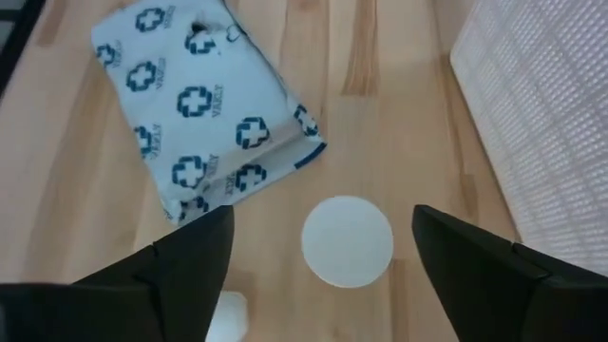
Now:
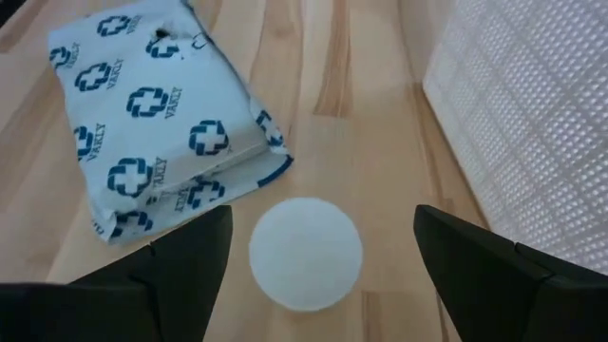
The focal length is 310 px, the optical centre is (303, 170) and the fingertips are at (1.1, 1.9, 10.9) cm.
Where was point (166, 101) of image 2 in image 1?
[211, 99]
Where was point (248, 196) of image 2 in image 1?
[287, 178]
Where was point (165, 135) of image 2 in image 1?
[214, 133]
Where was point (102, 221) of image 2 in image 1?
[170, 209]
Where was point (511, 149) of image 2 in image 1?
[532, 137]
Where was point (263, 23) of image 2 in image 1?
out of view
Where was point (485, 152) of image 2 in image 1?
[507, 135]
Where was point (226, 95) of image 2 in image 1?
[264, 91]
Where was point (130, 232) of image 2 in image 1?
[191, 214]
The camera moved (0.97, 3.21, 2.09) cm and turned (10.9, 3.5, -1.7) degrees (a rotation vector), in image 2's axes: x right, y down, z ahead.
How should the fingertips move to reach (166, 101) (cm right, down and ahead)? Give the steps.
Same point in image 1: (211, 99)
Lens distortion: small
With the camera's turn undone = (211, 99) rotated by (-10.9, -3.5, 1.7) degrees = (194, 155)
Parallax in y = 155 − 101 = 54 px
Pixels from centre = 155 − 170 = -15 px
Depth = (focal length × move down − pixels from centre × move ahead) ÷ parallax = (310 × 3.21 − (-15) × 2.09) ÷ 54 = (995.1 − (-31.35)) ÷ 54 = 1026.45 ÷ 54 = 19.0 cm
Right of the camera = (x − centre x) × depth ÷ focal length = (166 − 303) × 19.0 ÷ 310 = -8.4 cm
Down from the camera = (y − centre y) × depth ÷ focal length = (101 − 170) × 19.0 ÷ 310 = -4.2 cm
From the fingertips = (right, down, depth) − fingertips = (-8.4, -4.2, 19.0) − (1.1, 1.9, 10.9) = (-9.5, -6.1, 8.1) cm
Between the fingers? no
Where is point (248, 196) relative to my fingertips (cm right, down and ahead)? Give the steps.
Same point in image 1: (287, 178)
Lens distortion: small
With the camera's turn undone = (287, 178) rotated by (-10.9, -3.5, 1.7) degrees = (266, 237)
Parallax in y = 237 − 196 = 41 px
Pixels from centre = 237 − 170 = 67 px
Depth = (focal length × move down − pixels from centre × move ahead) ÷ parallax = (310 × 3.21 − 67 × 2.09) ÷ 41 = (995.1 − 140.03) ÷ 41 = 855.07 ÷ 41 = 20.9 cm
Right of the camera = (x − centre x) × depth ÷ focal length = (248 − 303) × 20.9 ÷ 310 = -3.7 cm
Down from the camera = (y − centre y) × depth ÷ focal length = (196 − 170) × 20.9 ÷ 310 = 1.8 cm
From the fingertips = (right, down, depth) − fingertips = (-3.7, 1.8, 20.9) − (1.1, 1.9, 10.9) = (-4.8, -0.1, 10.0) cm
Between the fingers? no
